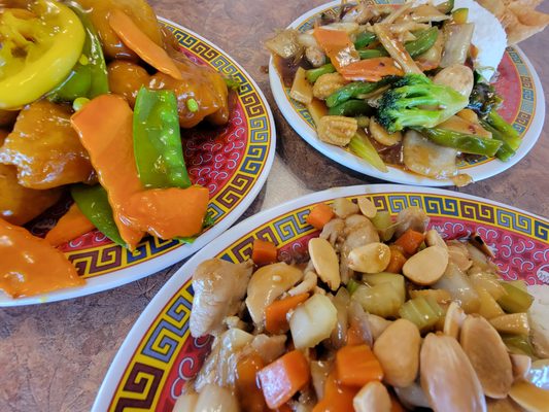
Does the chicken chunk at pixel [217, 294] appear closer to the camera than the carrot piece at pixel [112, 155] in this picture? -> yep
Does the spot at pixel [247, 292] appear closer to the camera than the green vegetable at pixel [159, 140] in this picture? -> yep
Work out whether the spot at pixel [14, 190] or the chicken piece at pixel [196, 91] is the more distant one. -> the chicken piece at pixel [196, 91]
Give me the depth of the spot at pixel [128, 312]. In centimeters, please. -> roughly 20.8 centimeters
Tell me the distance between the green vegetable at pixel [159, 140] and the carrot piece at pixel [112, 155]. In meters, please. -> roughly 0.021 meters
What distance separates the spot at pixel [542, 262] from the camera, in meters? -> roughly 0.224 meters
